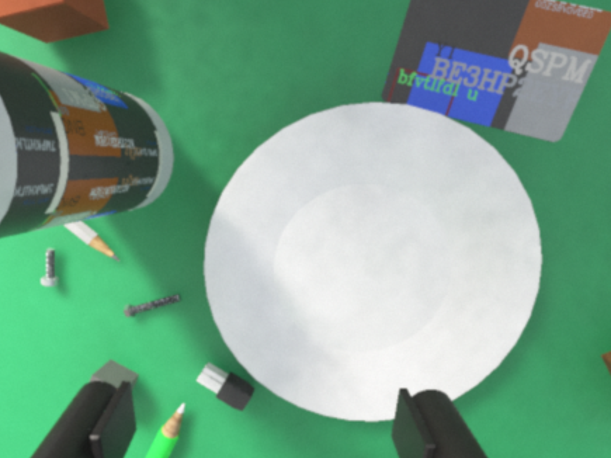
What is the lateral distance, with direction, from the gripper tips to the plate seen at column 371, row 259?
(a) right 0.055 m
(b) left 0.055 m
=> a
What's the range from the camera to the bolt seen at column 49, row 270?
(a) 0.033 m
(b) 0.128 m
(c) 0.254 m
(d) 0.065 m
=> c
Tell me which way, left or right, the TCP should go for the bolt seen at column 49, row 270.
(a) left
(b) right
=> a
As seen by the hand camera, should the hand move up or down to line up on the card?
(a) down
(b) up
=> b
